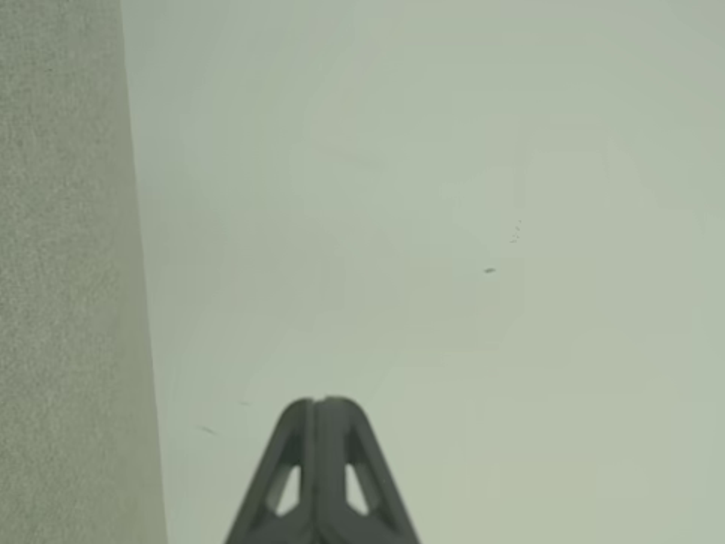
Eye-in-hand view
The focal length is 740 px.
**Question:** how far away is the point at [719, 167] from the camera in this shot
Answer in inches.
**Answer:** 21.3

**Question:** What depth does the camera see the point at [204, 269] at? Answer in inches.
**Answer:** 23.3

**Question:** Depth to the point at [17, 236], please. Answer in inches.
**Answer:** 8.6

**Question:** Less than 50 in from the camera: is that where the point at [199, 258] is? Yes or no?
**Answer:** Yes

**Question:** Let me know the depth of the point at [611, 528]. Answer in inches.
**Answer:** 25.8

**Question:** Depth reading at the point at [541, 534]? Answer in inches.
**Answer:** 26.2

**Question:** need distance the point at [611, 528] to the point at [541, 534]
Answer in inches.
**Answer:** 2.4

**Question:** How far is the point at [408, 468] from me, looking through this camera? Answer in inches.
**Answer:** 25.6

